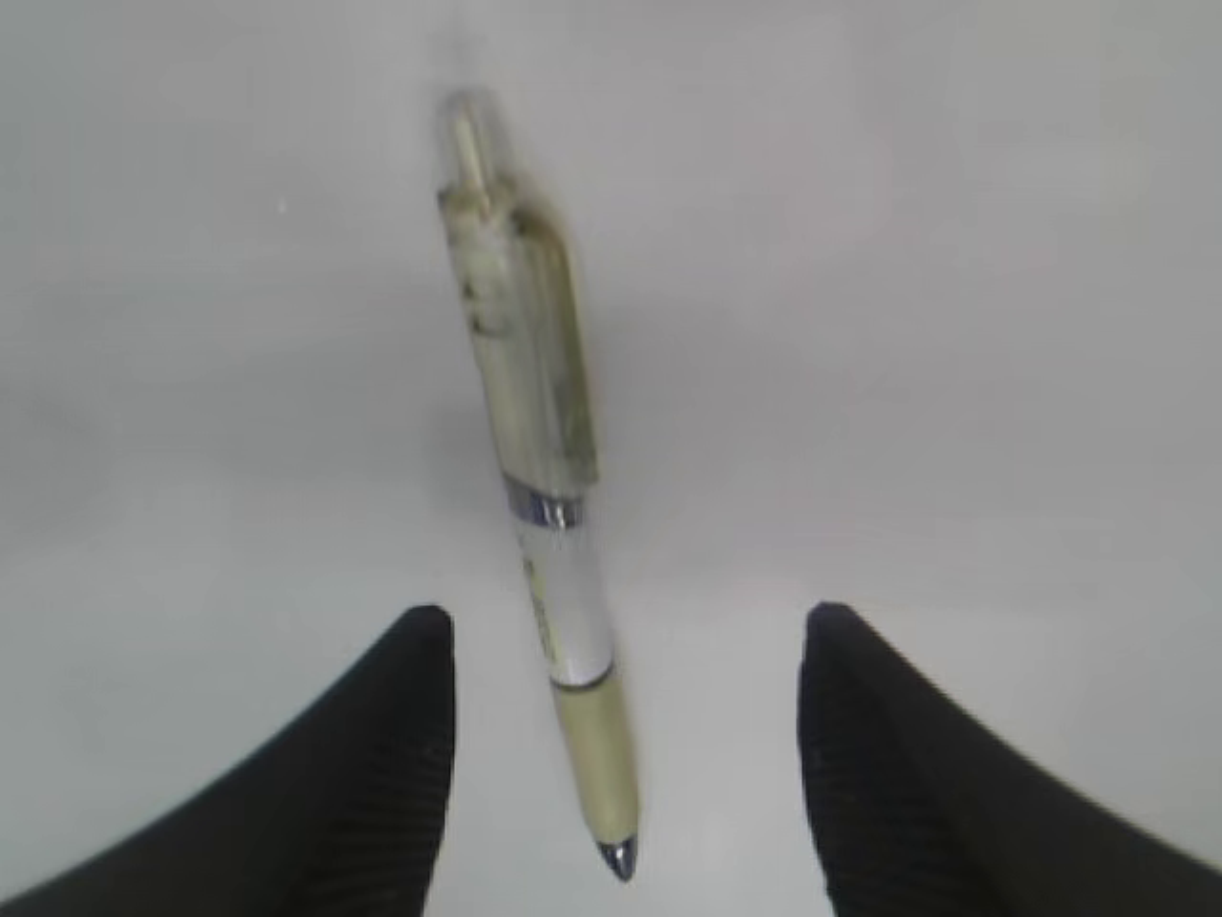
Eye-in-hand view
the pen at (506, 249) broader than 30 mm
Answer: No.
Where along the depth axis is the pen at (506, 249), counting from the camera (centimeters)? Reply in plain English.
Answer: The pen at (506, 249) sits 12.8 cm from the camera.
